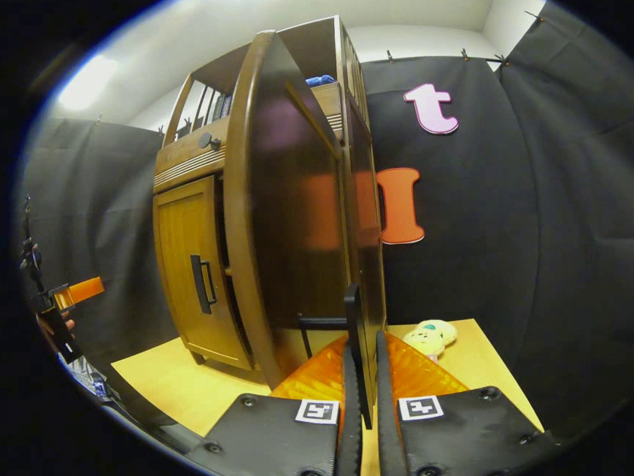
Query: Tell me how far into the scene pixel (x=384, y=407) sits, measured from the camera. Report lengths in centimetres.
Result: 5.8 cm
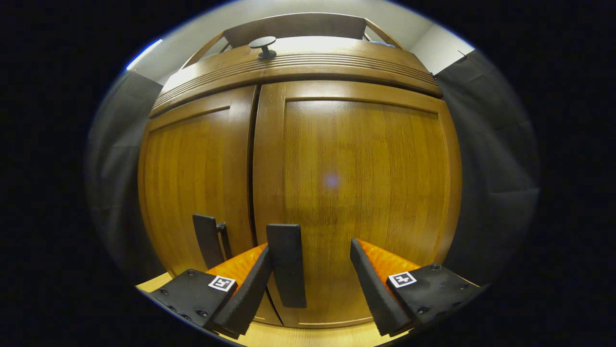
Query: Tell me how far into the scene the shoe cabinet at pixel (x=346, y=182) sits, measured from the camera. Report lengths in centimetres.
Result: 14.2 cm
